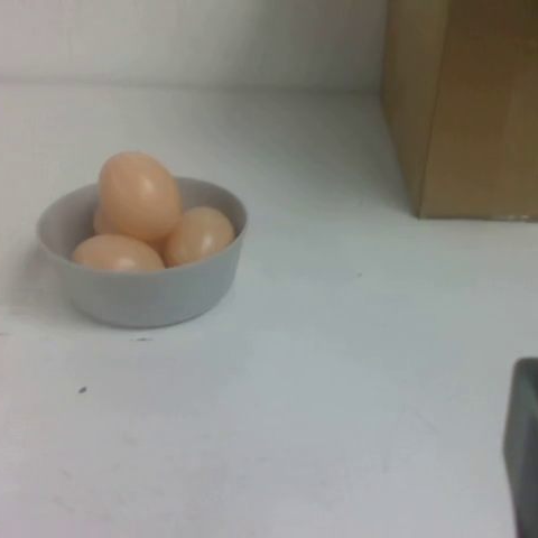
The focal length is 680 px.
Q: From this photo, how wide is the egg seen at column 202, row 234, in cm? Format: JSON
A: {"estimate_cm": 4.1}
